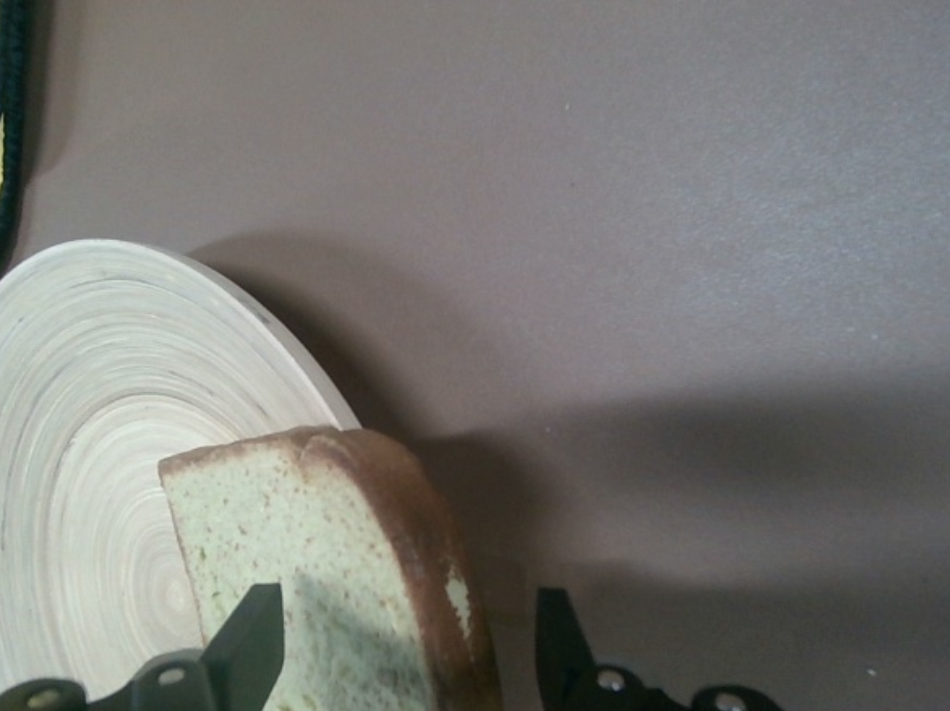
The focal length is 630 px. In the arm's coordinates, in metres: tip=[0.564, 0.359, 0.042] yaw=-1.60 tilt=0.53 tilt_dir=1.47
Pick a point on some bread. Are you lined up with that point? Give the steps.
Bread: at (338, 582)
Where the gripper would land: (413, 619)
Error right in the image ≈ -0.011 m
Error up in the image ≈ 0.013 m
Image right, in the arm's axes = (cos(yaw), sin(yaw)) = (cos(-1.60), sin(-1.60)) = (-0.029, -1.000)
Image up, in the arm's axes = (-sin(yaw), cos(yaw)) = (1.000, -0.029)
Move = error right × image right + error up × image up = -0.011 × (-0.029, -1.000) + 0.013 × (1.000, -0.029) = (0.013, 0.011) m
Target = tip + move = (0.564, 0.359) + (0.013, 0.011) = (0.577, 0.370) m
Distance to move = √(0.013² + 0.011²) = 0.017 m
Lined up (within 0.02 m)? 0.017 < 0.02, so yes
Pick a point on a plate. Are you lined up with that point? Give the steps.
Plate: at (64, 421)
Where the gripper would land: (413, 619)
Error right in the image ≈ -0.202 m
Error up in the image ≈ 0.038 m
Image right, in the arm's axes = (cos(yaw), sin(yaw)) = (cos(-1.60), sin(-1.60)) = (-0.029, -1.000)
Image up, in the arm's axes = (-sin(yaw), cos(yaw)) = (1.000, -0.029)
Move = error right × image right + error up × image up = -0.202 × (-0.029, -1.000) + 0.038 × (1.000, -0.029) = (0.044, 0.201) m
Target = tip + move = (0.564, 0.359) + (0.044, 0.201) = (0.608, 0.560) m
Distance to move = √(0.044² + 0.201²) = 0.206 m
Lined up (within 0.02 m)? 0.206 ≥ 0.02, so no
